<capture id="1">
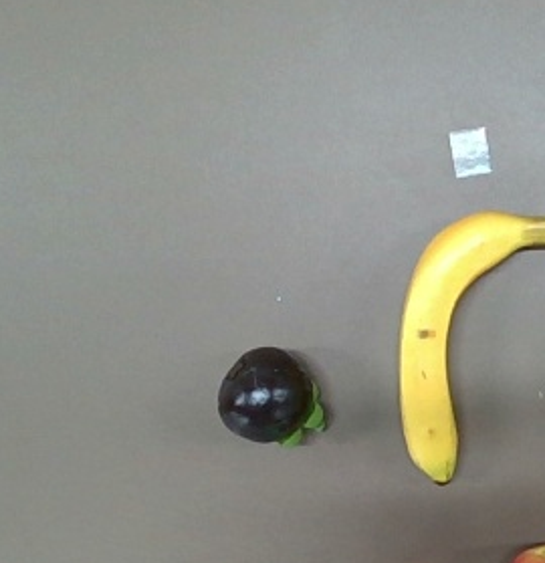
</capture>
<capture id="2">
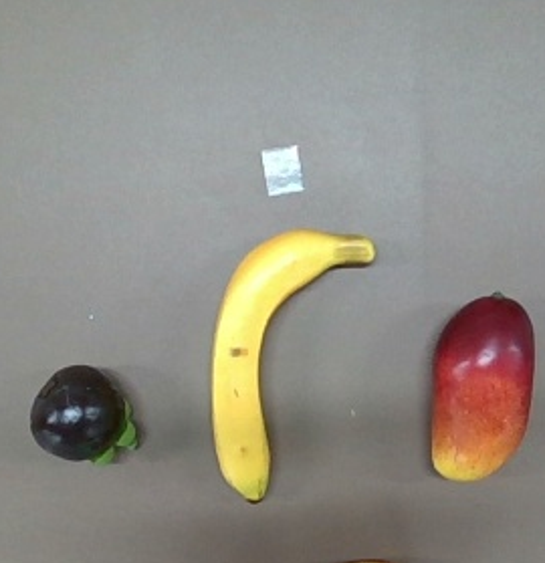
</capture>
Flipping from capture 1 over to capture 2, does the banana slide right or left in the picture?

left

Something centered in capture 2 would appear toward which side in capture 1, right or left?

right

